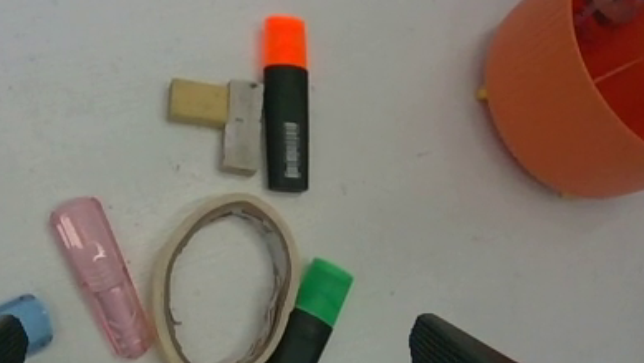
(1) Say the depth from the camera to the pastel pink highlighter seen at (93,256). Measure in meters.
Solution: It's 0.322 meters away.
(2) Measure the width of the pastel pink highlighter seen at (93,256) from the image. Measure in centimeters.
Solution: 2.4 centimeters or so.
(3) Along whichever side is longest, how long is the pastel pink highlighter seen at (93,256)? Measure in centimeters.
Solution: About 8.6 centimeters, I think.
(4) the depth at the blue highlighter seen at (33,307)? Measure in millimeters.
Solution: That's 309 millimeters.
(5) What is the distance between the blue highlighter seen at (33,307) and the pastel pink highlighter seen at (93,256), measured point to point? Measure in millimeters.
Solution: I get 38 millimeters.
